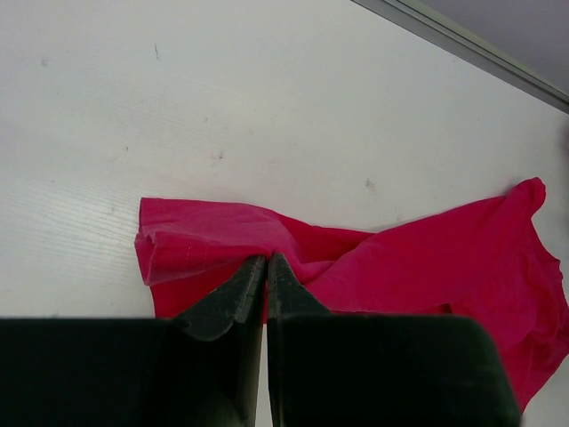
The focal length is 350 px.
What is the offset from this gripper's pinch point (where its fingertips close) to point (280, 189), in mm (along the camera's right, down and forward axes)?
(5, -50, 251)

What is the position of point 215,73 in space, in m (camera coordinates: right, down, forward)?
(-0.075, -0.166, 0.396)

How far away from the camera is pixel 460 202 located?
496 mm

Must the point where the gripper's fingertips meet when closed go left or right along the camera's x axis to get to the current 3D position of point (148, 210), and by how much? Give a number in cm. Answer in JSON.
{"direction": "left", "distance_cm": 12.4}

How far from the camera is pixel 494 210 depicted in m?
0.497

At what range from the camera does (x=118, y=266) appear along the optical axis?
1.083 feet

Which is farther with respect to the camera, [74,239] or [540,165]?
[540,165]

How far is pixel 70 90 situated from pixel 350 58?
340mm

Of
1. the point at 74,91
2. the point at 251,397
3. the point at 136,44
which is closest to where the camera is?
the point at 251,397

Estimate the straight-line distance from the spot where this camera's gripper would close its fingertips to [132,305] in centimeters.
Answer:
23.4

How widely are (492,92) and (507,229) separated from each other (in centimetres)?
23.2

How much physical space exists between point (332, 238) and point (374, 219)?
76 mm

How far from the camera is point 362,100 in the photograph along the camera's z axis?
463 mm

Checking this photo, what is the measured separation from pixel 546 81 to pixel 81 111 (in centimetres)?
75.0

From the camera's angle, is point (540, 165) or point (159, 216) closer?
point (159, 216)

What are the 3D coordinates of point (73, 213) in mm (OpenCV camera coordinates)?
(-195, -5, 324)

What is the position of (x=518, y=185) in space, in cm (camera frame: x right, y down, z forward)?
(36.0, -5.0, 51.9)

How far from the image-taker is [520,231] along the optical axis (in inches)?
19.73

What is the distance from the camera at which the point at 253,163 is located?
0.395 metres

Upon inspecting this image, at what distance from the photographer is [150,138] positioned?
359 mm

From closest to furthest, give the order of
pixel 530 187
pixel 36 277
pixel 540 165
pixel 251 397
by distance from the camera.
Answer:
pixel 251 397
pixel 36 277
pixel 530 187
pixel 540 165

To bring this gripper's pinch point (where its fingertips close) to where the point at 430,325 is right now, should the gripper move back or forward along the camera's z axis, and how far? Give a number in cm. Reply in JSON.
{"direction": "back", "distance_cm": 11.5}

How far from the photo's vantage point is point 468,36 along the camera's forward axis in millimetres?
560

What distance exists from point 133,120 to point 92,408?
373 millimetres

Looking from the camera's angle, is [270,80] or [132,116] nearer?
[132,116]

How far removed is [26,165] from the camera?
317 millimetres

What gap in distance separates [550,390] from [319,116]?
0.513 meters
